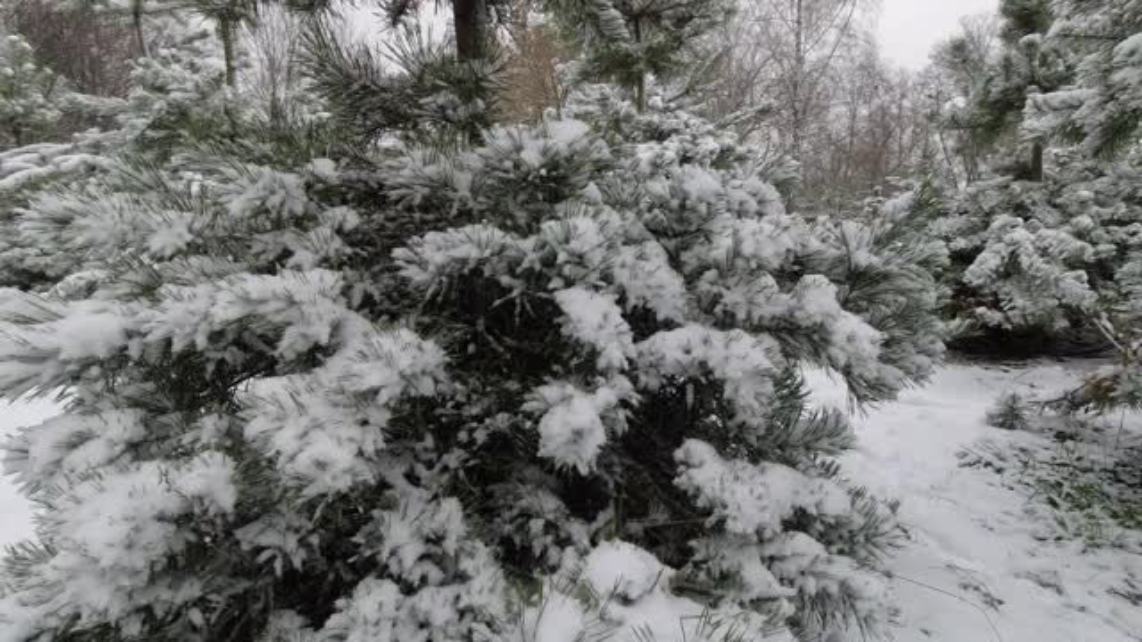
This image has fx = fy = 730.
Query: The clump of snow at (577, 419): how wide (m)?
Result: about 0.17 meters
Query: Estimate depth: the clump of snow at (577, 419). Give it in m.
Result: about 1.50 meters
